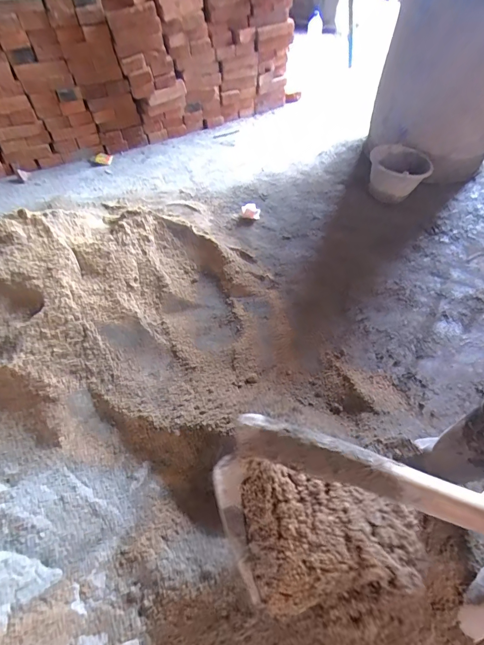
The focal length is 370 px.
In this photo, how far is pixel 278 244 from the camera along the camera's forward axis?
4.892 ft

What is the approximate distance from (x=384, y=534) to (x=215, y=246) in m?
1.08

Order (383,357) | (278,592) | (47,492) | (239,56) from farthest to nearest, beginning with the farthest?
1. (239,56)
2. (383,357)
3. (47,492)
4. (278,592)

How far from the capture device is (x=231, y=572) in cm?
65.0

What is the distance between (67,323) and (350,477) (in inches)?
32.25

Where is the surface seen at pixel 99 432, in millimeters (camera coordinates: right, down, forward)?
(-374, 287, 959)

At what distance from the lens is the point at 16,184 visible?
1.63 meters

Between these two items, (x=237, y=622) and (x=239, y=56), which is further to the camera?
(x=239, y=56)

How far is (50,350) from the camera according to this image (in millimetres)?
949

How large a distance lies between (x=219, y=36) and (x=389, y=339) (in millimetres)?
1811

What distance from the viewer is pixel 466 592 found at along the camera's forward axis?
689mm

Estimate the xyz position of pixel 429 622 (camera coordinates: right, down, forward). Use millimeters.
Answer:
(332, 531, 648)

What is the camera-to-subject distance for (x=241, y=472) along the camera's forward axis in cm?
57.7

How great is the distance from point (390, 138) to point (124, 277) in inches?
53.47

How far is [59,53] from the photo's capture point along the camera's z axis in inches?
59.28

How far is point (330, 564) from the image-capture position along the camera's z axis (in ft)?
1.72

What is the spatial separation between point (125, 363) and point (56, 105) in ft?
4.22

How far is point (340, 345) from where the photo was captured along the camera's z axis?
3.821ft

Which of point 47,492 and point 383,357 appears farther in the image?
point 383,357

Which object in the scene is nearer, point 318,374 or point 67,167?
point 318,374

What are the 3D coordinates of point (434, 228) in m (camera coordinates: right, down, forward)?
(0.806, -0.392, 1.534)

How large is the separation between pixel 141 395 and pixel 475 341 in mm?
1040

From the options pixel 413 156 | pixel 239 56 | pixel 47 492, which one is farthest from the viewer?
pixel 239 56
